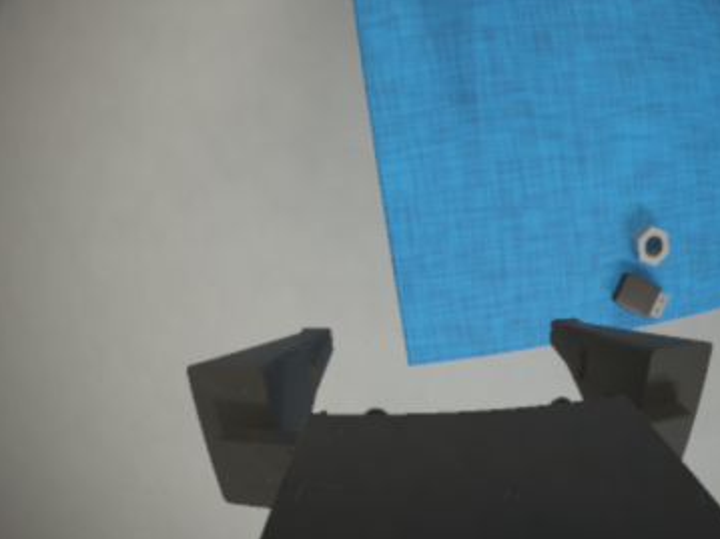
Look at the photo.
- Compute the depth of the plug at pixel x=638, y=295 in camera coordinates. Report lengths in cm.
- Approximately 19.4 cm.
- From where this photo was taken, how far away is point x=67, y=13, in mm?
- Approximately 812 mm.
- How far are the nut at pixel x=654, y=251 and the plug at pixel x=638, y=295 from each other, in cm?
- Approximately 2.6 cm.
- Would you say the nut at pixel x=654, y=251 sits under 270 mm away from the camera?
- Yes.
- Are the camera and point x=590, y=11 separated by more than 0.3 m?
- No.
